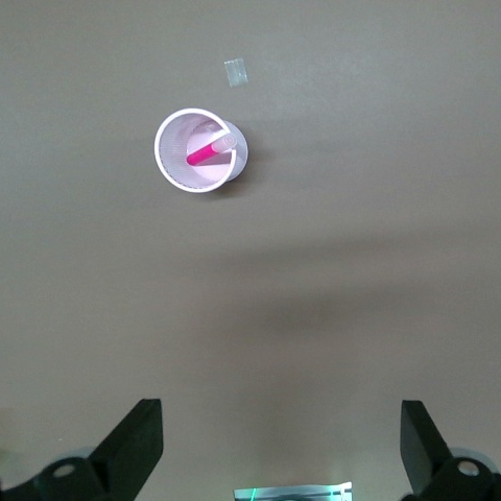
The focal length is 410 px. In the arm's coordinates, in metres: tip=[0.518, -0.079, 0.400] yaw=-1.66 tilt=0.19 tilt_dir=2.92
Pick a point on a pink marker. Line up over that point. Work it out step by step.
Pink marker: at (223, 143)
Going straight down, the gripper lands at: (308, 220)
Gap right in the picture ≈ -0.086 m
Gap up in the picture ≈ 0.104 m
Picture right, in the arm's axes = (cos(yaw), sin(yaw)) = (cos(-1.66), sin(-1.66)) = (-0.089, -0.996)
Picture up, in the arm's axes = (-sin(yaw), cos(yaw)) = (0.996, -0.089)
Move = gap right × picture right + gap up × picture up = -0.086 × (-0.089, -0.996) + 0.104 × (0.996, -0.089) = (0.111, 0.076) m
New position = tip + move = (0.518, -0.079) + (0.111, 0.076) = (0.629, -0.003) m
Length of the move = √(0.111² + 0.076²) = 0.135 m
Lined up before the move (within 0.02 m)? 0.135 ≥ 0.02, so no
